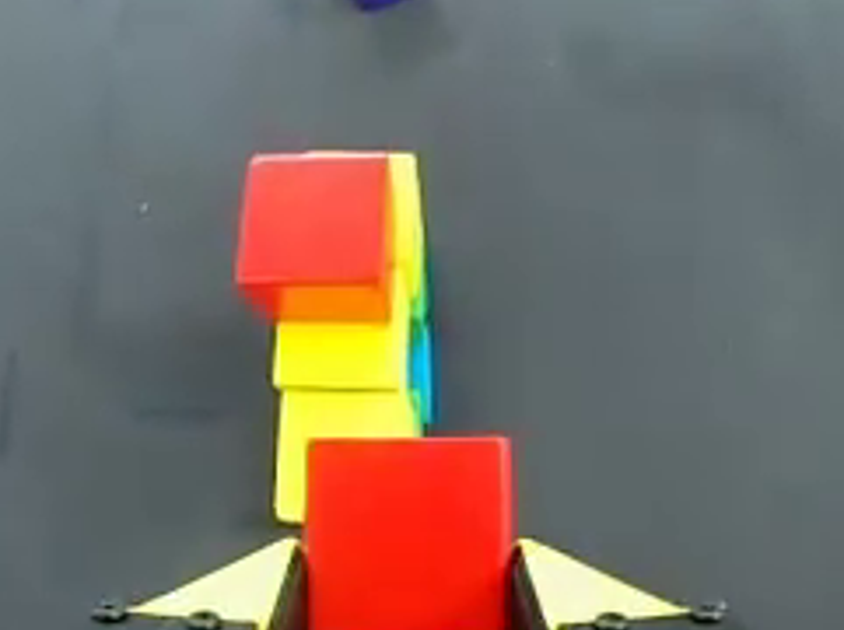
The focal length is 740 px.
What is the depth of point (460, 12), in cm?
31.8
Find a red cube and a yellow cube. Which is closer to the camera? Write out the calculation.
Red cube: pixel (407, 533), depth: about 10.1 cm
Yellow cube: pixel (313, 414), depth: about 17.0 cm
Comparison: 10.1 < 17.0
Closer: red cube
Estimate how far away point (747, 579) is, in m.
0.232
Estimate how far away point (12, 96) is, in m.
0.316
